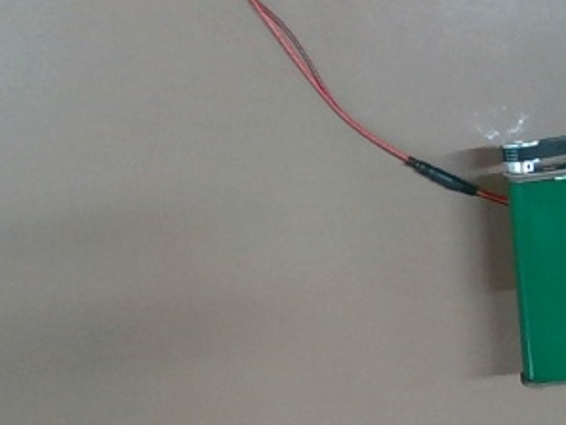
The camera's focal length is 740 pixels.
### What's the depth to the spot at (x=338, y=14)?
560 millimeters

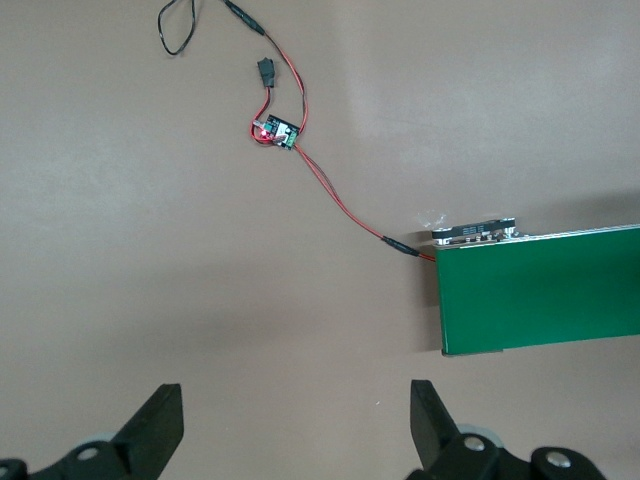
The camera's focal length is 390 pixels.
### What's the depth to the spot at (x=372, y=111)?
558 millimeters

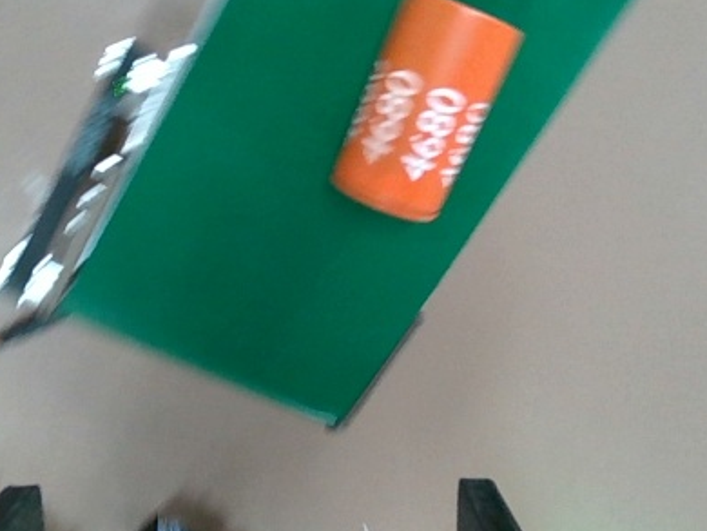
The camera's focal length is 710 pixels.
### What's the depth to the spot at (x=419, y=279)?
328 millimeters

